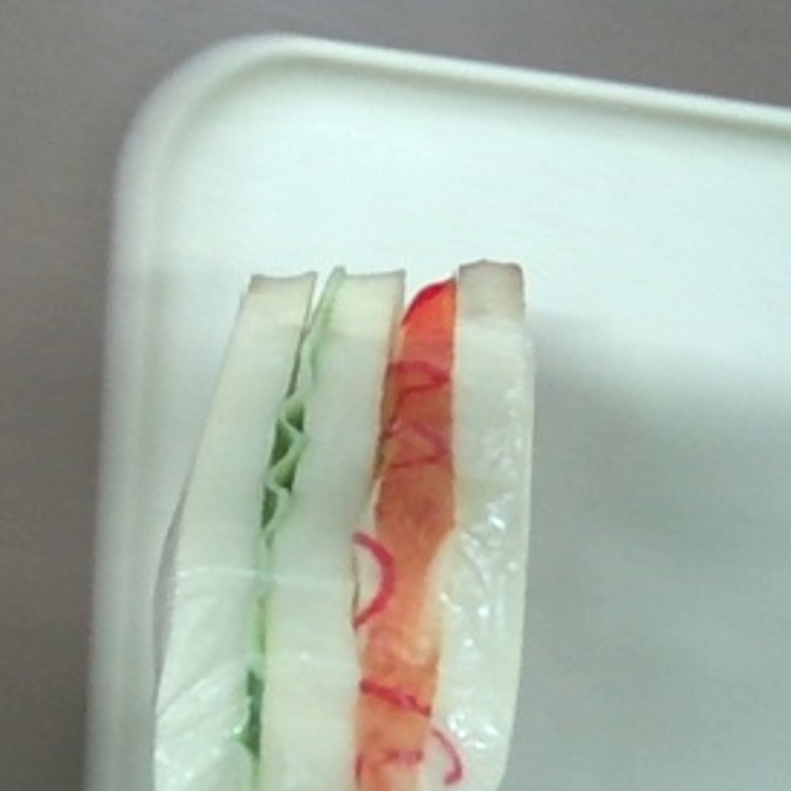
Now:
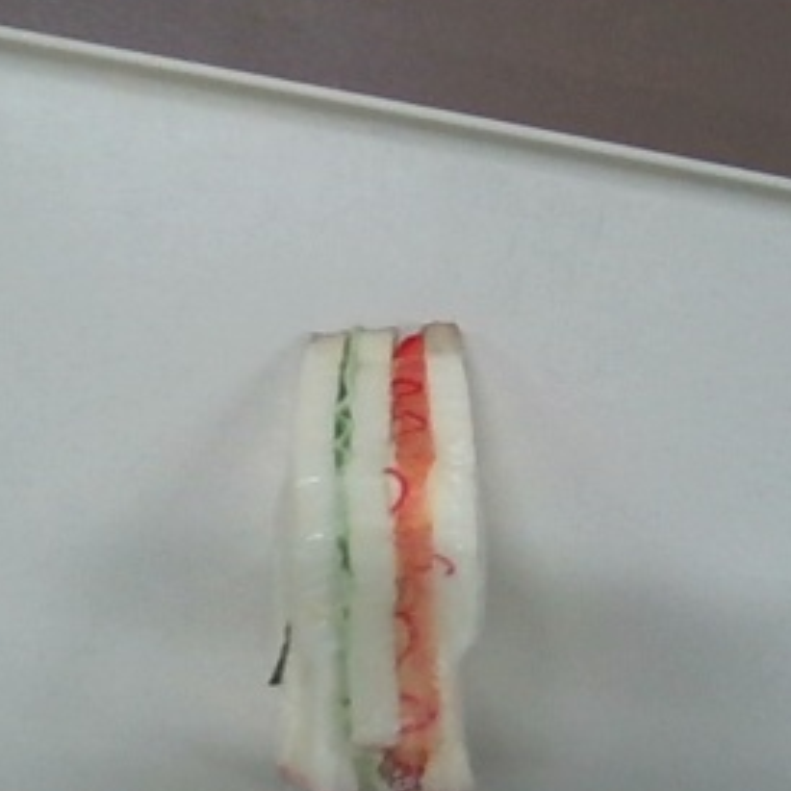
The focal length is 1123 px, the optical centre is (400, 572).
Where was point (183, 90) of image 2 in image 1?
[676, 129]
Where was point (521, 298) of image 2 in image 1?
out of view
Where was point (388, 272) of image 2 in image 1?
out of view
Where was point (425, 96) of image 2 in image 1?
out of view
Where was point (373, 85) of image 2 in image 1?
out of view
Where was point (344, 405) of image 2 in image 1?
moved
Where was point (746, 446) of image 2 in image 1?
out of view
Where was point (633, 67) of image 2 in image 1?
out of view
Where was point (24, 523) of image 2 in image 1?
hidden
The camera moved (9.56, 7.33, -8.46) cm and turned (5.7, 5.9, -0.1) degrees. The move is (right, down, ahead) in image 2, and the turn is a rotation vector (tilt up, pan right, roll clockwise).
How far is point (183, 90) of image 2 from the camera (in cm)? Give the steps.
Match in image 1: (676, 129)
Lens distortion: small
Without the rotation = (676, 129) rotated by (-5.7, -5.9, 0.1) degrees = (550, 261)
Shift in x = 550 − 183 = 367 px
Pixels from centre = 550 − 400 = 150 px
Depth = (focal length × move right − pixels from centre × move ahead) / shift = (1123 × 9.56 − 150 × (-8.46)) / 367 = (10735.88 − (-1269)) / 367 = 12004.88 / 367 = 32.7 cm
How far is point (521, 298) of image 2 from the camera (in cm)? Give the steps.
Match in image 1: out of view, so can't triangulate
Depth ≈ 34.2 cm
